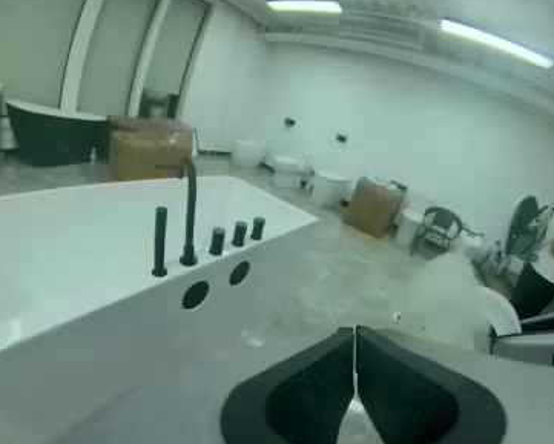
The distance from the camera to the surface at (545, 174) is 180.6 cm.
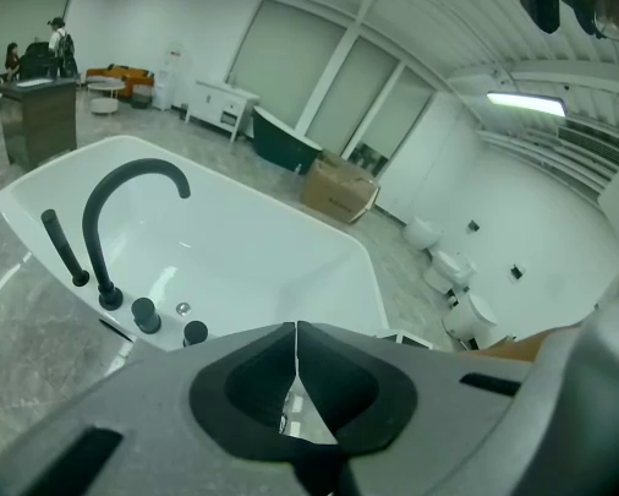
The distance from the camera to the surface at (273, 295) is 103.0 cm.
